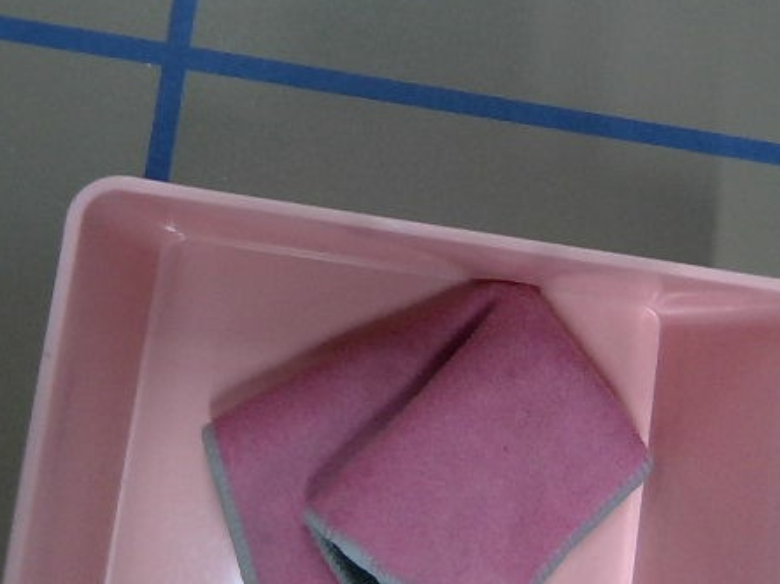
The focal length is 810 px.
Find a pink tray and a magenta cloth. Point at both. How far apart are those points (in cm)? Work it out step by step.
Pink tray: pixel (190, 290), depth: about 33.9 cm
Magenta cloth: pixel (405, 486), depth: about 31.6 cm
Gap across the image: about 11.7 cm
Depth gap = 33.9 - 31.6 = 2.3 cm
Distance = sqrt(gap across the image^2 + depth gap^2) = sqrt(11.7^2 + 2.3^2) = 11.9 cm
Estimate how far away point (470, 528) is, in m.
0.324
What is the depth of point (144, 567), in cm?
32.8
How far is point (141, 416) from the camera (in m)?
0.333
